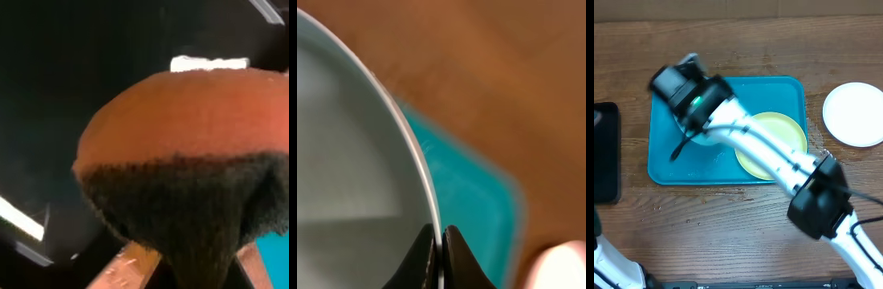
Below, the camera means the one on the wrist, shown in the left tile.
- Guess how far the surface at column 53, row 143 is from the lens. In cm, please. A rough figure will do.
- 28 centimeters.
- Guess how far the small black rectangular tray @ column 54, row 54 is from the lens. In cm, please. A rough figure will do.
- 26 centimeters.
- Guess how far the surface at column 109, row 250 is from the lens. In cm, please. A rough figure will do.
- 29 centimeters.
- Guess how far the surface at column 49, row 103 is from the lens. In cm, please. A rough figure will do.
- 27 centimeters.
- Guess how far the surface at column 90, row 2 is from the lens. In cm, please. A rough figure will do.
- 25 centimeters.
